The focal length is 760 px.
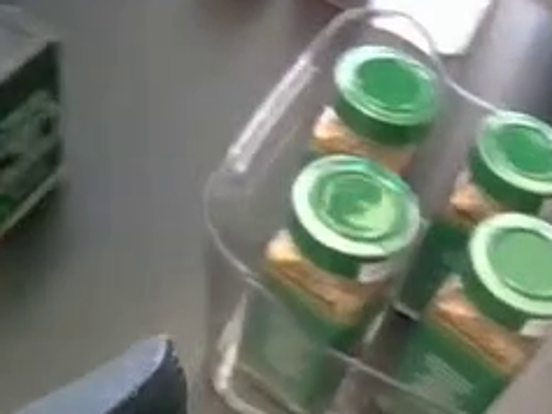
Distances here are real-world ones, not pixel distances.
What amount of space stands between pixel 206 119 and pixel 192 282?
0.110m

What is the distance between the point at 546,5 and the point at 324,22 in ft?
0.672

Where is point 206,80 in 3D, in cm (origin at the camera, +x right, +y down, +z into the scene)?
(-3.8, -7.3, 45.2)

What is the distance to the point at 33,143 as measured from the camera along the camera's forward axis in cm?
34.4

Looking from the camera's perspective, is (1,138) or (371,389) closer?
(371,389)

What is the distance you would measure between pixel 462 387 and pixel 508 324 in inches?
1.65

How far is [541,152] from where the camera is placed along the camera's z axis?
0.290m

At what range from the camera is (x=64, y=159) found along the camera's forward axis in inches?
15.50

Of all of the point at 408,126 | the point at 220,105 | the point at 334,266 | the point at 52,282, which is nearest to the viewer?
the point at 334,266

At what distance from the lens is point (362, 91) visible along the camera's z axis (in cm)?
29.2

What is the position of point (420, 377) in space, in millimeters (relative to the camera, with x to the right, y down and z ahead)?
(57, 68, 291)

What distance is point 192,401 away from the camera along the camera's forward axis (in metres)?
0.321

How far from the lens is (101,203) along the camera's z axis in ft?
1.249

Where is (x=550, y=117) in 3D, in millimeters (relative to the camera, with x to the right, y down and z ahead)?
(187, -61, 495)

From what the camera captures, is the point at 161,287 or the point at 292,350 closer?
the point at 292,350

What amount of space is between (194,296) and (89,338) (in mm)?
49

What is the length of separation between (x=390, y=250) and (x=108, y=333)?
0.480 ft

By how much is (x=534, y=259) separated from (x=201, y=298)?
0.529 feet

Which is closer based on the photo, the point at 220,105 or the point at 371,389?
the point at 371,389

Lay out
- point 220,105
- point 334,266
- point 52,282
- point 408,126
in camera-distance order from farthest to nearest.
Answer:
point 220,105
point 52,282
point 408,126
point 334,266

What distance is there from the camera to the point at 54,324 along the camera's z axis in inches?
13.17

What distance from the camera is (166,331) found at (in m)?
0.340

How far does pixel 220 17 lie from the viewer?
49.3 cm
